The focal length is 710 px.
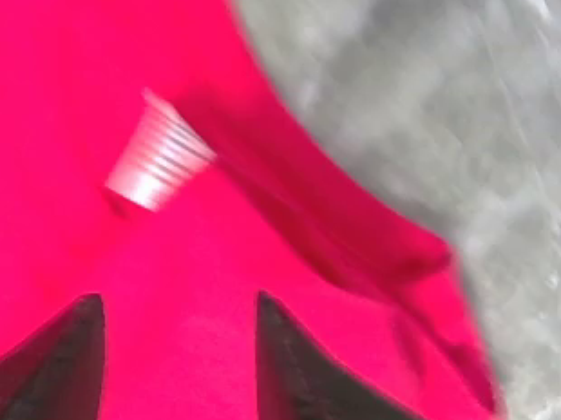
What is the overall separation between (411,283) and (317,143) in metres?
0.054

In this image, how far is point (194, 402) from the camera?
0.804ft

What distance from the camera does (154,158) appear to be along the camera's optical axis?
213 mm

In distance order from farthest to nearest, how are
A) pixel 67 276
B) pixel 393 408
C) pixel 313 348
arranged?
1. pixel 67 276
2. pixel 313 348
3. pixel 393 408

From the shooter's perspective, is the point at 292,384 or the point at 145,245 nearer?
the point at 292,384

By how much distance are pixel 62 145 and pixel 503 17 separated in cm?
13.2

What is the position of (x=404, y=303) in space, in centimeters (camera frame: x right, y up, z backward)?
(3.9, -3.0, -23.0)

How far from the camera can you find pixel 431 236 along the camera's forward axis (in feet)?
0.742

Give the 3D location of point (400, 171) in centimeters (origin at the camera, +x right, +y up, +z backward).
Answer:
(3.6, 1.2, -21.9)

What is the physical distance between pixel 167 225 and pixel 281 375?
0.126 meters

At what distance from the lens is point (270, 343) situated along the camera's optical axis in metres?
0.117

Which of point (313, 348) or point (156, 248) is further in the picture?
point (156, 248)

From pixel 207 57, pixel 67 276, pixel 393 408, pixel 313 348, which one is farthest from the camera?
pixel 67 276

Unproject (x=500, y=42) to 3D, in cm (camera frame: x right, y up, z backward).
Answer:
(6.1, 4.7, -20.6)

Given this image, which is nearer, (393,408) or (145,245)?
(393,408)

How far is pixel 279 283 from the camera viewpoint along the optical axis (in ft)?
0.748

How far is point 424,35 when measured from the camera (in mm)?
205

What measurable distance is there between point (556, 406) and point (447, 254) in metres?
0.071

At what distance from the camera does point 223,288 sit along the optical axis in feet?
0.749

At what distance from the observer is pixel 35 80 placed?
0.204 m

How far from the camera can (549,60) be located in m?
0.209

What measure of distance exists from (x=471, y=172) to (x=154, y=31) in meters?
0.102

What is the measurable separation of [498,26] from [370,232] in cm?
6.9
